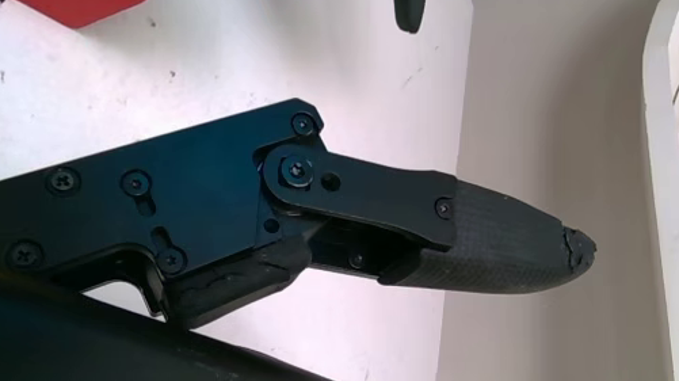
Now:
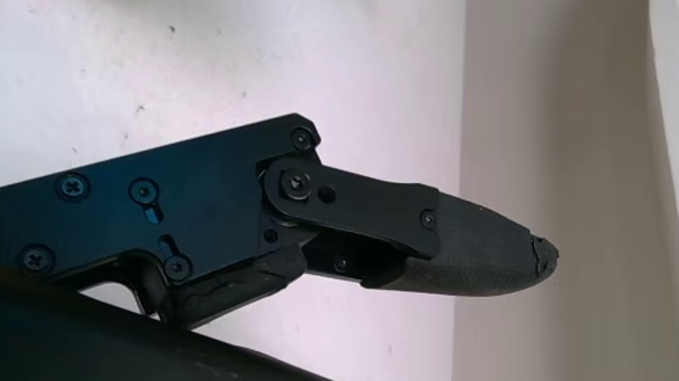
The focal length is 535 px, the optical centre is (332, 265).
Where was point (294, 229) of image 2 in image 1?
moved
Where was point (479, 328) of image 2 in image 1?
[471, 366]
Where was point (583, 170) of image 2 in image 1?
[578, 217]
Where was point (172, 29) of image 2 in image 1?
[173, 74]
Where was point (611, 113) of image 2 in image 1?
[608, 163]
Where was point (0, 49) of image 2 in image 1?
[20, 88]
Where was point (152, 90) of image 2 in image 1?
[150, 125]
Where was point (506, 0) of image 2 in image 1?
[511, 53]
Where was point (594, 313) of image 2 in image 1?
[584, 357]
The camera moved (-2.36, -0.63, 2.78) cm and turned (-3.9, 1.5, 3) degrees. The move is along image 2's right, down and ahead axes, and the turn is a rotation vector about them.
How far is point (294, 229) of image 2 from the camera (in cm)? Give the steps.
Same point in image 1: it moved, so can't triangulate
Depth by eye ≈ 9.1 cm
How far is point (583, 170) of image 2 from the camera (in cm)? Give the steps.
Same point in image 1: (578, 217)
Lens distortion: small
Corrected for the turn = (578, 217) rotated by (3.9, -1.5, -3) degrees = (560, 168)
Parallax in x = 560 - 583 = -23 px
Pixels from centre = 560 - 332 = 228 px
Depth = (focal length × move right - pixels from centre × move ahead) / parallax = (535 × (-2.36) - 228 × 2.78) / (-23) = (-1262.6 - 633.84) / (-23) = -1896.44 / (-23) = 82.5 cm
